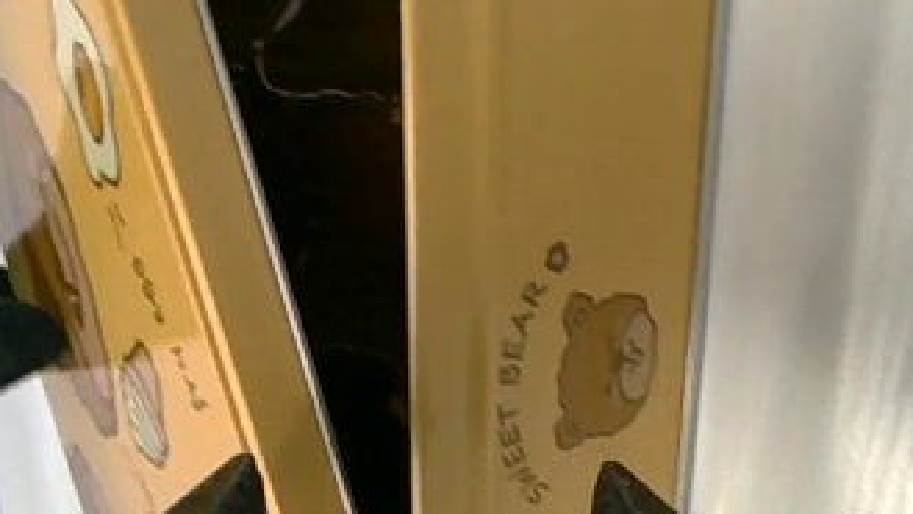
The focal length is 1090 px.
Straight-line range from the fingertips to the gold box at pixel x=334, y=76: 7.2 cm.
The tin lid at pixel x=98, y=98 lies at roughly 16.2 cm from the camera.
The tin lid at pixel x=98, y=98 lies to the gripper's left.
